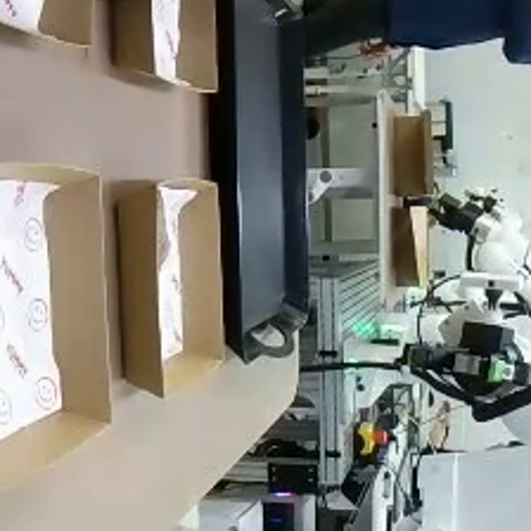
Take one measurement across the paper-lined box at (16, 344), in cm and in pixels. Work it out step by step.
Physical size ≈ 15.8 cm
Edges: (9, 163), (23, 481)
Apparent size = √((23 − 9)² + (481 − 163)²) = 318 px
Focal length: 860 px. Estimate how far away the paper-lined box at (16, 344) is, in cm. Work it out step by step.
Depth = focal length × physical size / apparent size = 860 × 15.8 / 318 = 42.7 cm
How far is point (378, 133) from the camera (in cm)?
241.7
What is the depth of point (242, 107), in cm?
79.5
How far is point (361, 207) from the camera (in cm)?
269.3
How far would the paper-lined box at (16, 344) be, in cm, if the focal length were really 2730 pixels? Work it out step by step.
Depth = focal length × physical size / apparent size = 2730 × 15.8 / 318 = 135.6 cm
